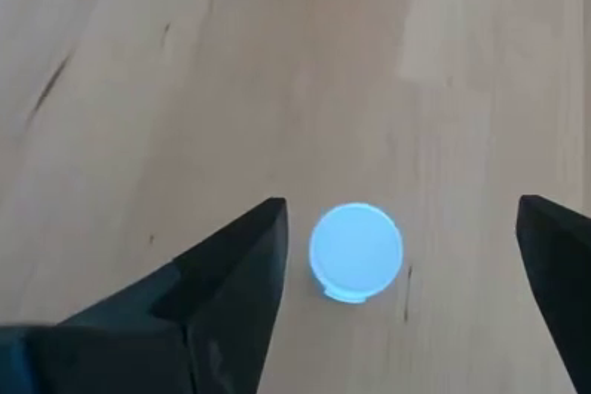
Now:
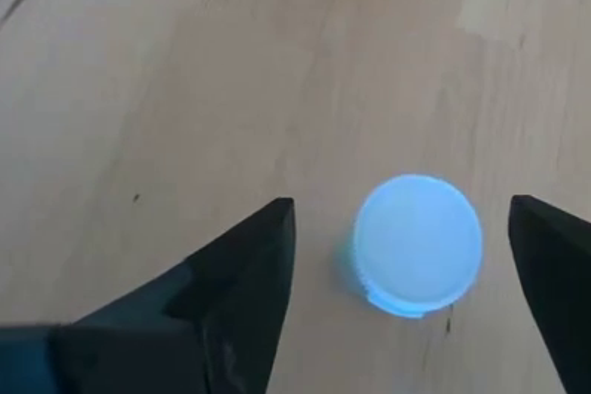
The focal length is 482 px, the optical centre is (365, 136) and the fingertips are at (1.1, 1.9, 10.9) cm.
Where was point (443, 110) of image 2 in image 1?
[389, 145]
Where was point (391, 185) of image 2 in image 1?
[332, 214]
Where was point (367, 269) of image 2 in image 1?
[322, 273]
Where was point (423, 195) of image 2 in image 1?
[358, 219]
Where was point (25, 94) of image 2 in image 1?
[61, 161]
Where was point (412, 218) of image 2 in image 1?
[351, 235]
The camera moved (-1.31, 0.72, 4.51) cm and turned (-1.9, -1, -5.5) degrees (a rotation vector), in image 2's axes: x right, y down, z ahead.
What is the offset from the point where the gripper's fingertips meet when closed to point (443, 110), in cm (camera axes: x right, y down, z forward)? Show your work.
Same point in image 1: (389, 145)
Lens distortion: small
With the camera's turn undone = (389, 145) rotated by (1.9, 1, 5.5) degrees = (397, 132)
Disparity in x = 397 - 443 = -46 px
Pixels from centre = 397 - 365 = 32 px
Depth = (focal length * move right - pixels from centre * move ahead) / disparity = (482 * (-1.31) - 32 * 4.51) / (-46) = (-631.42 - 144.32) / (-46) = -775.74 / (-46) = 16.9 cm
Right of the camera = (x - centre x) * depth / focal length = (443 - 365) * 16.9 / 482 = 2.7 cm
Down from the camera = (y - centre y) * depth / focal length = (110 - 136) * 16.9 / 482 = -0.9 cm
From the fingertips = (right, down, depth) - fingertips = (2.7, -0.9, 16.9) - (1.1, 1.9, 10.9) = (1.6, -2.8, 6.0) cm
Between the fingers? no
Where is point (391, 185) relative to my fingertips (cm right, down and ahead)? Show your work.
Same point in image 1: (332, 214)
Lens distortion: small
With the camera's turn undone = (332, 214) rotated by (1.9, 1, 5.5) degrees = (334, 195)
Disparity in x = 334 - 391 = -57 px
Pixels from centre = 334 - 365 = -31 px
Depth = (focal length * move right - pixels from centre * move ahead) / disparity = (482 * (-1.31) - (-31) * 4.51) / (-57) = (-631.42 - (-139.81)) / (-57) = -491.61 / (-57) = 8.6 cm
Right of the camera = (x - centre x) * depth / focal length = (391 - 365) * 8.6 / 482 = 0.5 cm
Down from the camera = (y - centre y) * depth / focal length = (185 - 136) * 8.6 / 482 = 0.9 cm
From the fingertips = (right, down, depth) - fingertips = (0.5, 0.9, 8.6) - (1.1, 1.9, 10.9) = (-0.6, -1.0, -2.3) cm
Between the fingers? maybe
